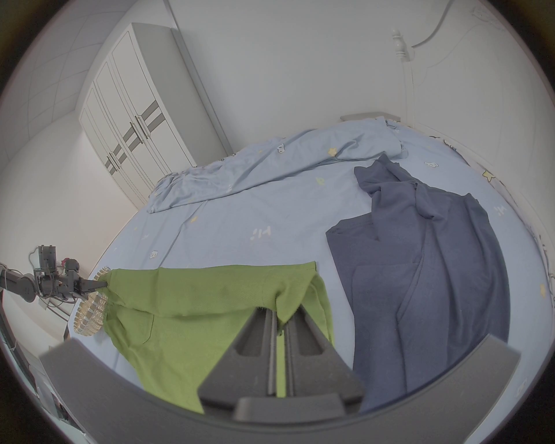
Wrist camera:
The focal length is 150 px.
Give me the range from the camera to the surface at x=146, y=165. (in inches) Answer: about 45.4 in
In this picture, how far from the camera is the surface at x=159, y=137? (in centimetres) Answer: about 94.4 cm
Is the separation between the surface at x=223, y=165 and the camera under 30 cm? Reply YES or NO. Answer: NO
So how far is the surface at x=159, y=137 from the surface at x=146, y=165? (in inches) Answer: about 16.2 in
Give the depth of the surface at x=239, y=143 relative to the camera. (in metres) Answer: about 1.441 m
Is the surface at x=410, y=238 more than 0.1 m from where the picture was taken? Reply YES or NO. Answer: YES
